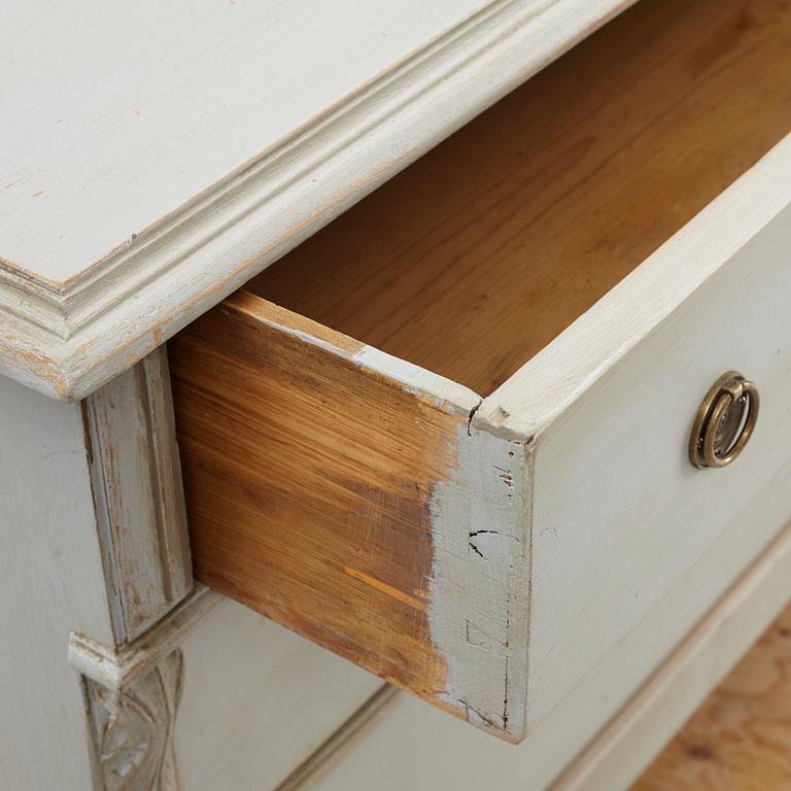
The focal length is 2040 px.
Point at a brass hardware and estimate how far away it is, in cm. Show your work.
Position in the image: (724, 421)
Edge pixels: (702, 469), (744, 377)
Size in the image = √((744 − 702)² + (469 − 377)²) = 101 px
Real size ≈ 5.2 cm
Distance from the camera = focal length × real size ÷ size in the image = 2040 × 5.2 ÷ 101 = 105.0 cm
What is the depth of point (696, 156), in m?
1.42
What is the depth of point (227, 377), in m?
0.99
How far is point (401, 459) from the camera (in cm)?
93.9
